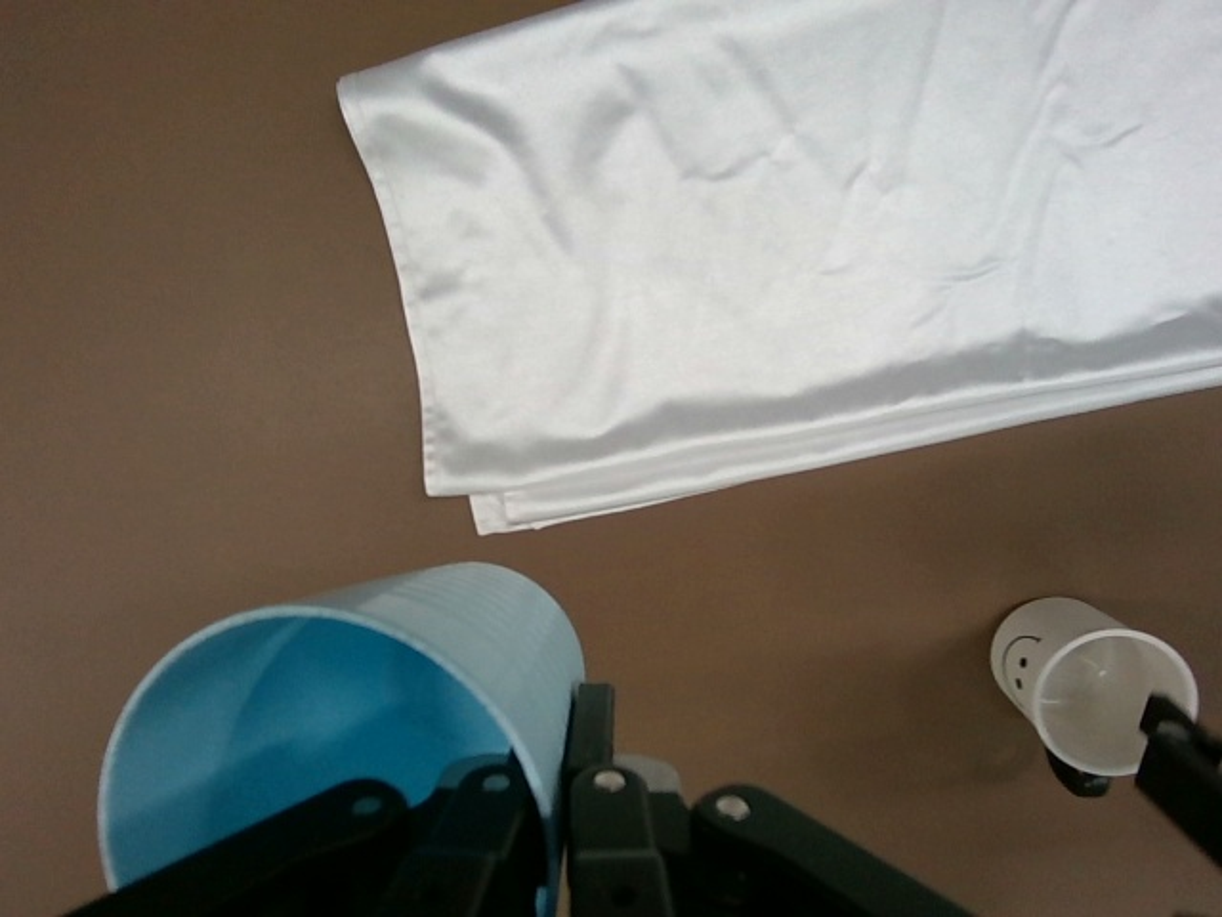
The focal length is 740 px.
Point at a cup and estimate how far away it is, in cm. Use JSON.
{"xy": [323, 719], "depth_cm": 17.5}
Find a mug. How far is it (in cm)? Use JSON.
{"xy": [1095, 692], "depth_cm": 52.5}
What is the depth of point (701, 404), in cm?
53.6
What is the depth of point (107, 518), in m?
0.61
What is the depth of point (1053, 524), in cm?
52.4
